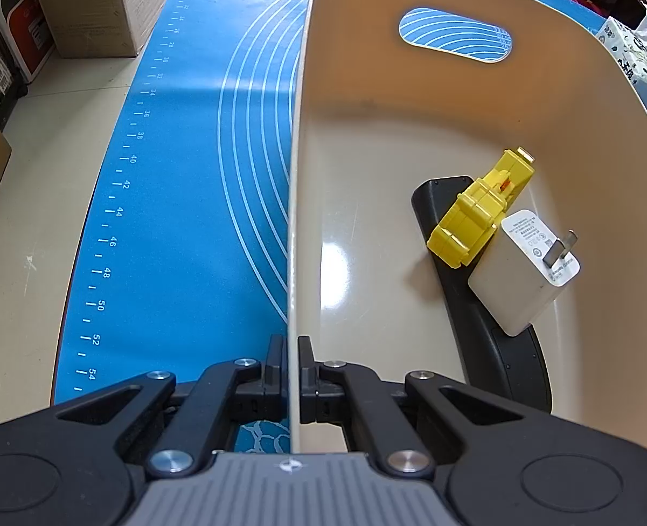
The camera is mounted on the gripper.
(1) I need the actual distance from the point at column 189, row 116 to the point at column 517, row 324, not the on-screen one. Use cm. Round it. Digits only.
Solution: 25
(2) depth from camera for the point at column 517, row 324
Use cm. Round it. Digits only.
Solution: 20
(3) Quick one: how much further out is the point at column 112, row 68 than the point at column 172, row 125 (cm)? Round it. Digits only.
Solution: 58
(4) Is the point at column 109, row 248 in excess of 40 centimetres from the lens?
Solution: nope
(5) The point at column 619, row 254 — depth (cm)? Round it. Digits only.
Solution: 20
